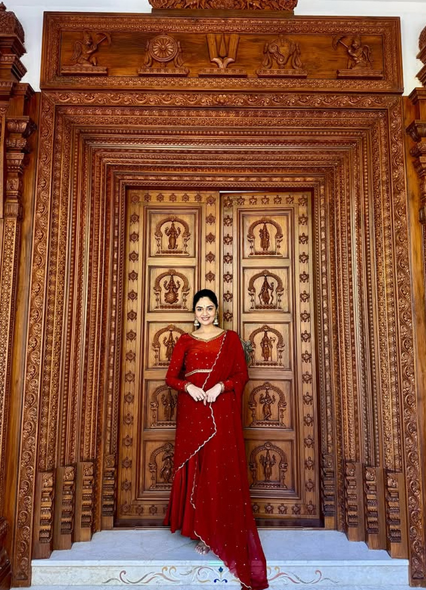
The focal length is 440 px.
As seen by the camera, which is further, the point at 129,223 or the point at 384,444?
the point at 129,223

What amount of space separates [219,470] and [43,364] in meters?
1.44

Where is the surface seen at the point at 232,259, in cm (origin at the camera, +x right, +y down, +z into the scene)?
(17, -31, 385)

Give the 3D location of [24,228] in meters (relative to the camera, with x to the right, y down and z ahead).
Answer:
(-1.39, -0.49, 3.22)

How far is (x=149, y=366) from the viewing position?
3.71m

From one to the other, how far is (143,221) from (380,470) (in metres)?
2.73

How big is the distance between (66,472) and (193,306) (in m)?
1.51

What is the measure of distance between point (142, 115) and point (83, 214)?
90 cm

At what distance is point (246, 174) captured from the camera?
372 cm

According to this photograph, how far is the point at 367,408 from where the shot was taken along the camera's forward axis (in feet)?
10.7

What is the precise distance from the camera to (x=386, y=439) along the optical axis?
3111 millimetres

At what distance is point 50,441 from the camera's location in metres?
3.08

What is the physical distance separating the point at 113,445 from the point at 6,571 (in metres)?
1.03

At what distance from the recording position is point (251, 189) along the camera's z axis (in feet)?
12.6

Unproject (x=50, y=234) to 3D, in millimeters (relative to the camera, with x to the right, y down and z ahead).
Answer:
(-1201, -449, 3236)

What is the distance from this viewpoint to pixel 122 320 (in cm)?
371

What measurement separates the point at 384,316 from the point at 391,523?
1416 mm

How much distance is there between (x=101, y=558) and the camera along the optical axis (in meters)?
2.87

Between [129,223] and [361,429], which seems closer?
[361,429]

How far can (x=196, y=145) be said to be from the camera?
352 centimetres
